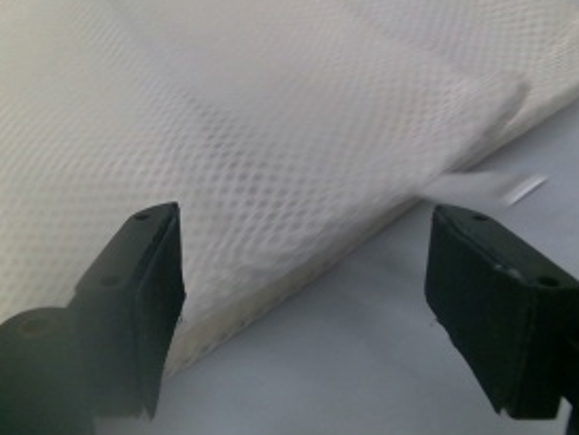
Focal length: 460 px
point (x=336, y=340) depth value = 13.7 cm
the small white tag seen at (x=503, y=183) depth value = 16.2 cm
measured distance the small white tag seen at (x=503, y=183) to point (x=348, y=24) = 9.3 cm
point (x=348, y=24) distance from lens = 19.8 cm
